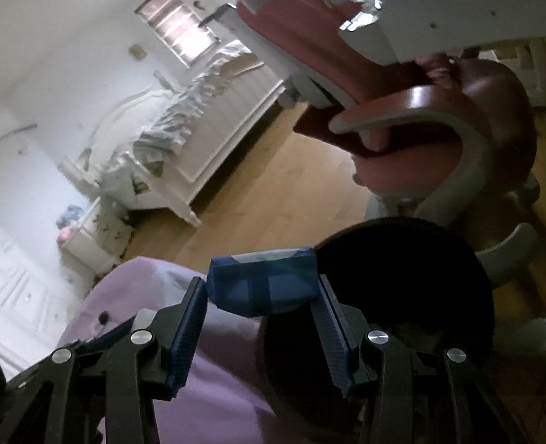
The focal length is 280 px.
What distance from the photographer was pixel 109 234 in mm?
2539

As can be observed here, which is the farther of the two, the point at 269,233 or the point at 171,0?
the point at 171,0

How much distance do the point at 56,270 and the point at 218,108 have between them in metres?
2.233

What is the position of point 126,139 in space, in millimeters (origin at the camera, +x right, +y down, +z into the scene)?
(-1903, -1081, 3133)

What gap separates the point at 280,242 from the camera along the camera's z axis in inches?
48.09

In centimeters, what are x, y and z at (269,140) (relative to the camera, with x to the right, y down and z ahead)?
(-2.0, -63.9, 209.4)

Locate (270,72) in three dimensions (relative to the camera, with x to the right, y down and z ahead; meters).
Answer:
(-0.003, -1.361, 2.254)

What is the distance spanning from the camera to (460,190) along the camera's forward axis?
1.009 ft

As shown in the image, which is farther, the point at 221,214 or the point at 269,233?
the point at 221,214

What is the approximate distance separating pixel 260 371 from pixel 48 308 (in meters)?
1.860

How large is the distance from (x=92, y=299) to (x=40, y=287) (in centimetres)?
169.7

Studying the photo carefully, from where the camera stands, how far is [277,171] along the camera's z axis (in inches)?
65.88

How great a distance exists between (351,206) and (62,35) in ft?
14.158

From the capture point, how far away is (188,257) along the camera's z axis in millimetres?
1656

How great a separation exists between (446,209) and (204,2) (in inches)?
170.16

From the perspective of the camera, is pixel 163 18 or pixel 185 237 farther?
pixel 163 18

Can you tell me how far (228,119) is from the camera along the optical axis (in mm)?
1982

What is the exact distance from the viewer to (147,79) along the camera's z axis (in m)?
3.345

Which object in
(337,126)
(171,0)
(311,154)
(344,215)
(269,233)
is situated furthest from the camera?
(171,0)

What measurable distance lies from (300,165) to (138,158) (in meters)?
1.014

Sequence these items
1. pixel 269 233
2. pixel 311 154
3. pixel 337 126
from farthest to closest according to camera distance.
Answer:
pixel 311 154, pixel 269 233, pixel 337 126

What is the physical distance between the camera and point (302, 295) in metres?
0.112

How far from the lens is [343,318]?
8.9cm
